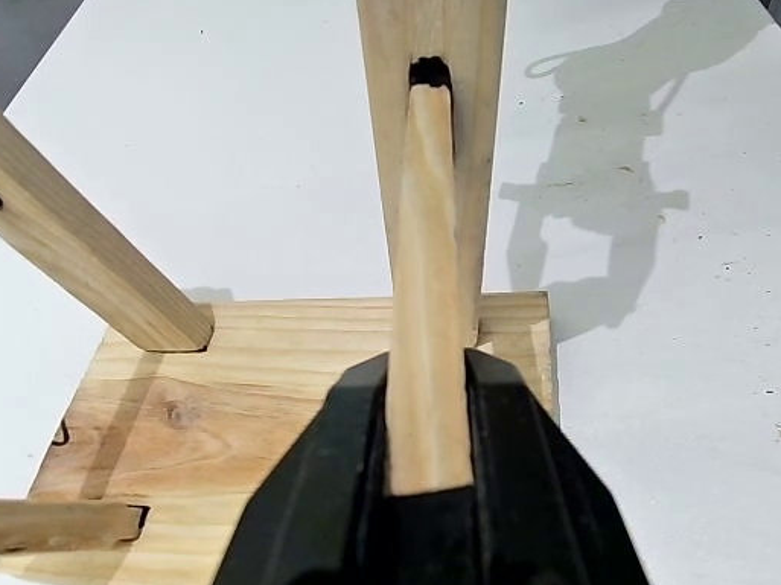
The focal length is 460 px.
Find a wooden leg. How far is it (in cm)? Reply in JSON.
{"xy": [44, 220], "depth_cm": 16.9}
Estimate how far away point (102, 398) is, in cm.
22.8
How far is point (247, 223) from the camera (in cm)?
31.9
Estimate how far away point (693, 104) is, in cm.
30.6
